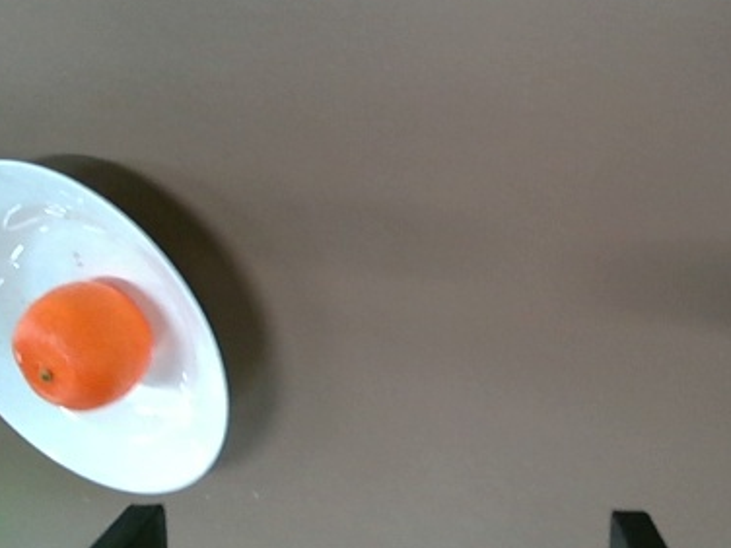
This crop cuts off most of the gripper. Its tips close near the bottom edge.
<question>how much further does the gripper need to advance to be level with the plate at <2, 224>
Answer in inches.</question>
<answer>11 inches.</answer>
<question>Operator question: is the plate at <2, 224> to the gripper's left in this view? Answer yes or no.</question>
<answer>Yes.</answer>
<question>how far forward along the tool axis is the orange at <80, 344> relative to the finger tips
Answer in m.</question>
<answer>0.24 metres.</answer>
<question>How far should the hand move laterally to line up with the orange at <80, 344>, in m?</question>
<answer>0.18 metres to the left.</answer>
